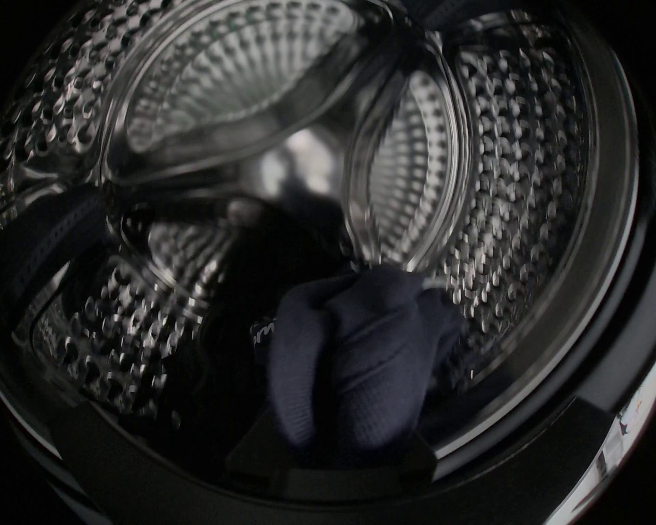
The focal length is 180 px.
Measured in 3D, the distance from pixel 245,125 to pixel 227,148 is 26 millimetres.
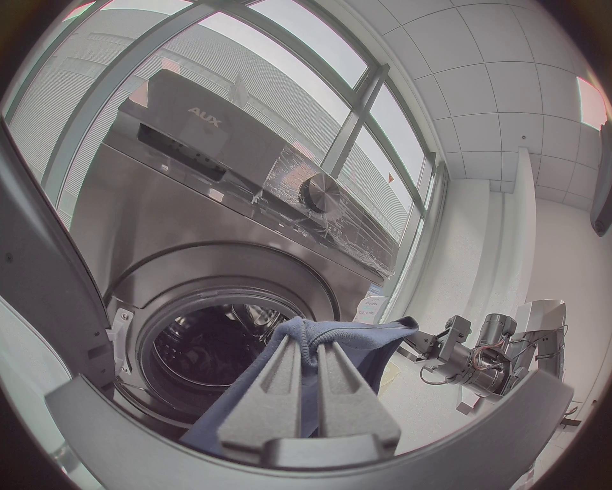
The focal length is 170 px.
Measured in 3D, the distance from pixel 373,176 to pixel 442,172 is 1582 millimetres.
